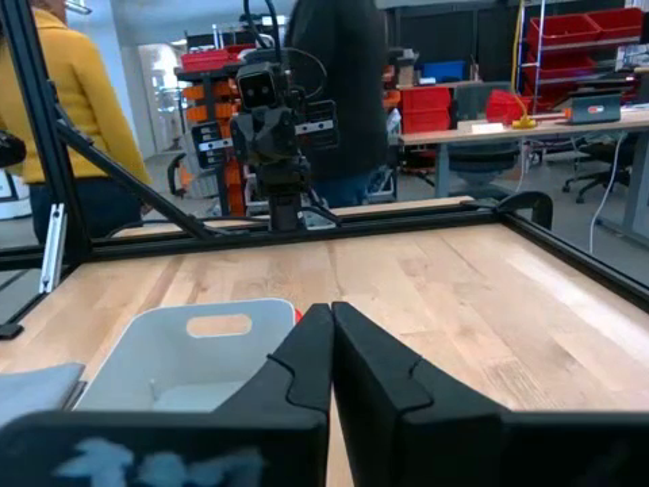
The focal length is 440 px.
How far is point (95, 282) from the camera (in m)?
0.68
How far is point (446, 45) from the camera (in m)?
3.58
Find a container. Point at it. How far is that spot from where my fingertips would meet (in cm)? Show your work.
Where the fingertips would meet: pixel (328, 321), depth: about 10.9 cm
Container: pixel (618, 22), depth: about 344.1 cm
Forward = object depth - fingertip depth = 344.1 - 10.9 = 333.2 cm
Right of the fingertips: about 261.9 cm
Down from the fingertips: about -179.0 cm
Distance = sqrt(forward^2 + right^2 + down^2) = sqrt(333.2^2 + 261.9^2 + (-179.0)^2) = 460.1 cm
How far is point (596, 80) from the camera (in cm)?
336.3
